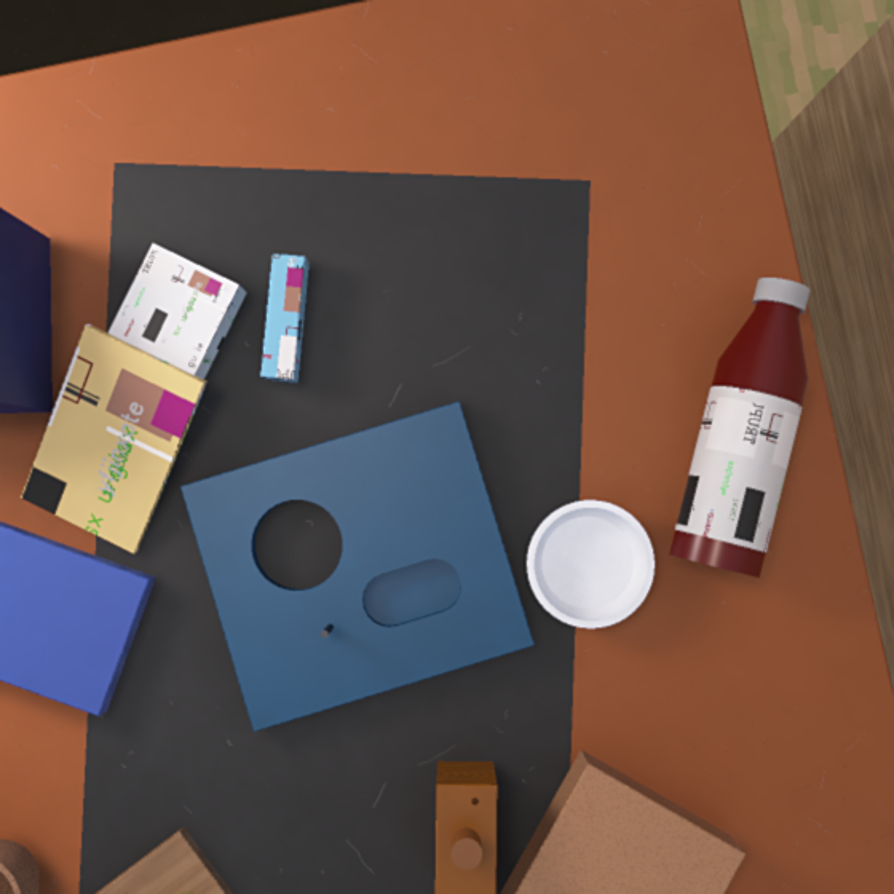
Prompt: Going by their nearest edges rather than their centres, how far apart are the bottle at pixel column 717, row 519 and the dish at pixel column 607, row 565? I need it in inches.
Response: 0.4in

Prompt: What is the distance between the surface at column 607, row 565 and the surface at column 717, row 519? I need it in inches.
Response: 3.0in

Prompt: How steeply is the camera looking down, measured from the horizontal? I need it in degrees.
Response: 88°

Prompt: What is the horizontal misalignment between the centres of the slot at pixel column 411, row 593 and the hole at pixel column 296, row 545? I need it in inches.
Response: 2.9in

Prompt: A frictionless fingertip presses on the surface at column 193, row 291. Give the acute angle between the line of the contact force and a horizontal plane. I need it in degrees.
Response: 90°

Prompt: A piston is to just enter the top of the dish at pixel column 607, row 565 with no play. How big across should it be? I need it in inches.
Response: 2.6in

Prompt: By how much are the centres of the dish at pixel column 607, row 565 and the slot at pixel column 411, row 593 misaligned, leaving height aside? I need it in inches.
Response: 4.2in

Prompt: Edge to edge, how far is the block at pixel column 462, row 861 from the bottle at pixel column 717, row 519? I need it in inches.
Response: 6.3in

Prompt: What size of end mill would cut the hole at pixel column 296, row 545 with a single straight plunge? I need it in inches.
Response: 2.1in

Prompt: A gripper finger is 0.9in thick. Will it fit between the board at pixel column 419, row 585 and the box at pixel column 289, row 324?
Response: yes

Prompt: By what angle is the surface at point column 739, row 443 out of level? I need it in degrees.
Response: 19°

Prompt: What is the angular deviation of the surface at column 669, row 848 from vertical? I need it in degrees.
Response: 90°

